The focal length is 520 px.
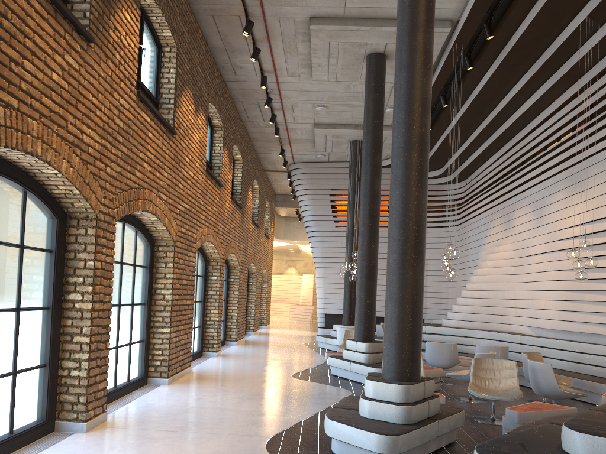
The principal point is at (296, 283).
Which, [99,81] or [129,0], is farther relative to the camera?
[129,0]

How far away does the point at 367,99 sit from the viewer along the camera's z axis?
31.5 ft

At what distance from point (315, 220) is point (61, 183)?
1378 cm

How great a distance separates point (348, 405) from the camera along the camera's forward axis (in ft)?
18.2

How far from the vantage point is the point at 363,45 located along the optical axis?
30.5 ft

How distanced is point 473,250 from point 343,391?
8.06 meters

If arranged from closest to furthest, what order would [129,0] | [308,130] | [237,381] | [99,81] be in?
1. [99,81]
2. [129,0]
3. [237,381]
4. [308,130]

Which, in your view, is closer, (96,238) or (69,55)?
(69,55)

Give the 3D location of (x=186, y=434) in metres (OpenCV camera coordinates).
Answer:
(-1.15, 1.57, 5.42)

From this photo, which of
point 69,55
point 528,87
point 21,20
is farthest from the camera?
point 528,87

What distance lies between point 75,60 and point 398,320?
12.7 feet

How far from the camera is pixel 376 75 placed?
954 cm

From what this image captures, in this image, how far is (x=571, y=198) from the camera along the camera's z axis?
8933 mm

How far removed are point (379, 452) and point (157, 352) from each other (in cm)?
474

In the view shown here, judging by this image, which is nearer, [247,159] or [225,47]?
[225,47]

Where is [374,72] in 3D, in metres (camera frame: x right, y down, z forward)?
(1.42, -3.87, 9.55)

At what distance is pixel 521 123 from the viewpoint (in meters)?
11.2

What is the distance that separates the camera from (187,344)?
366 inches

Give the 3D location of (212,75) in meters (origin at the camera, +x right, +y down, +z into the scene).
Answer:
(-1.67, -4.09, 10.28)

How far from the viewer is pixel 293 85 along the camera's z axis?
1156 cm

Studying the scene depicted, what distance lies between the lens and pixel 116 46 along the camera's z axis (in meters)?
5.65

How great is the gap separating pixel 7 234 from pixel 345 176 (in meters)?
14.4

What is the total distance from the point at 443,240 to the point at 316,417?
11.8 metres
